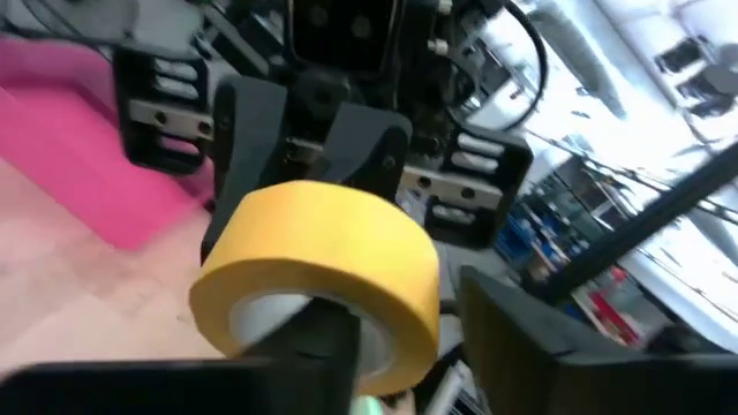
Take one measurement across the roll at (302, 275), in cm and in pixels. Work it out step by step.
Physical size ≈ 5.2 cm
Endpoints: (212, 250), (438, 314)
Size in the image = √((438 − 212)² + (314 − 250)²) = 235 px
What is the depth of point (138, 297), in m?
0.384
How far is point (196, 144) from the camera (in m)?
0.186
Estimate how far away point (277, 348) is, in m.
0.061
